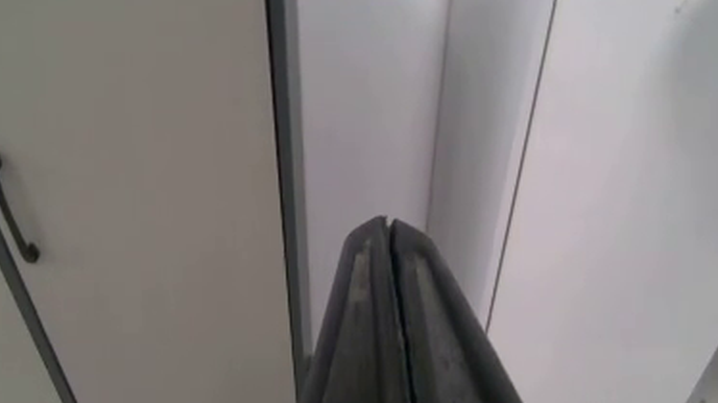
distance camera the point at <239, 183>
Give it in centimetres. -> 47.6 centimetres
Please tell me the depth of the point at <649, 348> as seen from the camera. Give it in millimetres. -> 619 millimetres
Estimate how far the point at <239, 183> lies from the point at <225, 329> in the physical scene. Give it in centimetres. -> 16.1 centimetres
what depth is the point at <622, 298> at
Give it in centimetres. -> 57.6 centimetres
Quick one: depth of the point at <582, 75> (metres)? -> 0.446 metres
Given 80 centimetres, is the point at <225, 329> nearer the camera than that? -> yes
